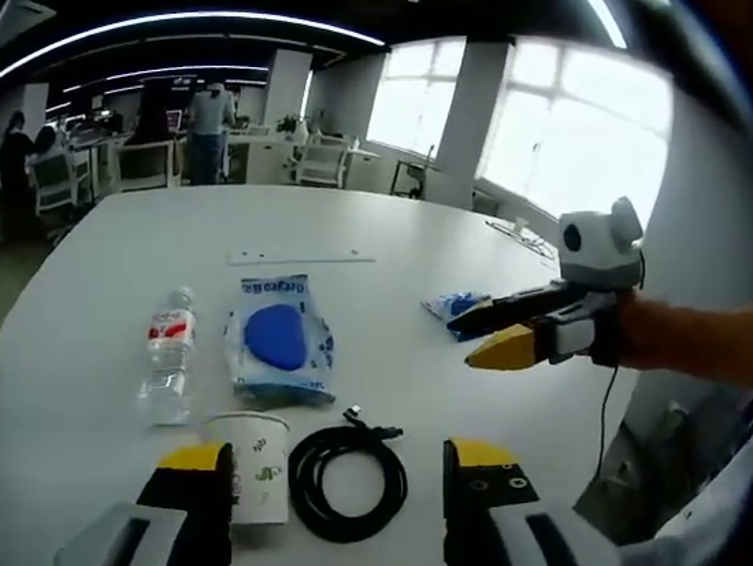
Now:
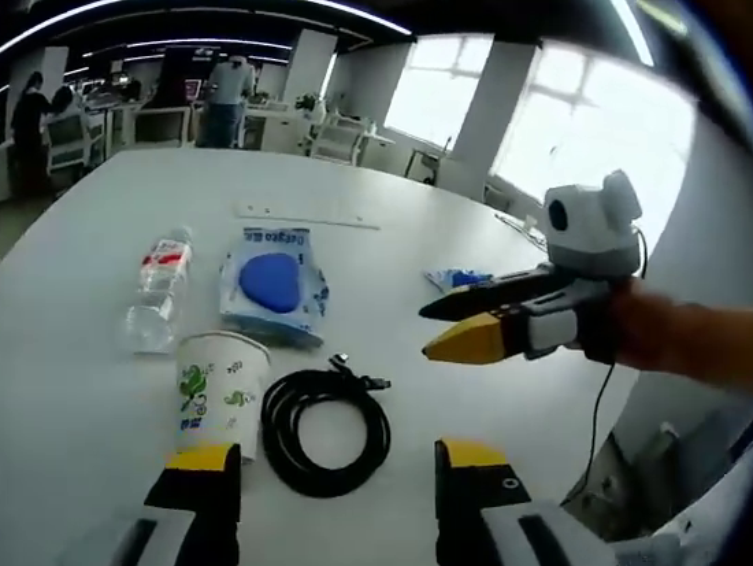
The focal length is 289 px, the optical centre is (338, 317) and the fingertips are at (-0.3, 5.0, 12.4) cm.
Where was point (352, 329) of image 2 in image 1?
[361, 377]
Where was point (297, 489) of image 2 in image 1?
[324, 537]
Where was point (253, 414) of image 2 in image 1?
[282, 483]
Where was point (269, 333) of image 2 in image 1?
[281, 395]
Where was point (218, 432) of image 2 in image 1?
[255, 508]
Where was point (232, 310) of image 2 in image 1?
[242, 377]
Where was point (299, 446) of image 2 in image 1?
[323, 499]
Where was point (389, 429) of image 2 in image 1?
[406, 479]
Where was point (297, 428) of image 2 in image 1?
[321, 482]
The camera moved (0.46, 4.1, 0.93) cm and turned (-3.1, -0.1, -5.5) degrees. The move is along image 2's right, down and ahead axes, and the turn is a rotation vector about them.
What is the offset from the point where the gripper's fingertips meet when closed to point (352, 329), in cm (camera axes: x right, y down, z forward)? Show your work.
Match in image 1: (361, 377)
Lens distortion: small
Corrected for the turn = (361, 377) rotated by (3.1, 0.1, 5.5) degrees = (356, 363)
Shift in y = 363 - 329 = 34 px
Pixels from centre = 363 - 317 = 46 px
Depth = (focal length · move down - pixels from centre · move ahead) / shift = (289 · 4.1 - 46 · 0.93) / 34 = (1184.9 - 42.78) / 34 = 1142.12 / 34 = 33.6 cm
Right of the camera = (x - centre x) · depth / focal length = (352 - 338) · 33.6 / 289 = 1.6 cm
Down from the camera = (y - centre y) · depth / focal length = (329 - 317) · 33.6 / 289 = 1.4 cm
Offset = (right, down, depth) - fingertips = (1.6, 1.4, 33.6) - (-0.3, 5.0, 12.4) = (1.9, -3.6, 21.2) cm
Between the fingers? no
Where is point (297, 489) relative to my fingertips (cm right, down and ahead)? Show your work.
Match in image 1: (324, 537)
Lens distortion: too large to triangulate
Depth by eye ≈ 18.2 cm
Right of the camera ≈ -2.9 cm
Down from the camera ≈ 12.6 cm
Offset = (right, down, depth) - fingertips = (-2.9, 12.6, 18.2) - (-0.3, 5.0, 12.4) = (-2.6, 7.6, 5.8) cm
Between the fingers? no
